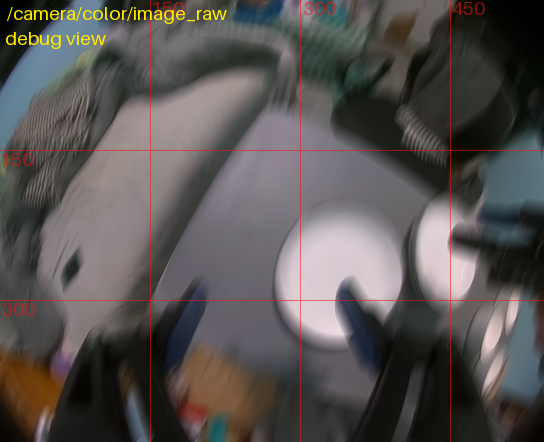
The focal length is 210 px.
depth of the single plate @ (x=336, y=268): 26cm
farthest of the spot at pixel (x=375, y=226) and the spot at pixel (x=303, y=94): The spot at pixel (x=303, y=94)
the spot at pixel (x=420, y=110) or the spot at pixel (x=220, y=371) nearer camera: The spot at pixel (x=420, y=110)
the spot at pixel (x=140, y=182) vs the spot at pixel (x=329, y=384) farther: The spot at pixel (x=140, y=182)
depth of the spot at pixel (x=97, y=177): 53cm
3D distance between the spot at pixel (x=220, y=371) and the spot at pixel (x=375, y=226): 92cm
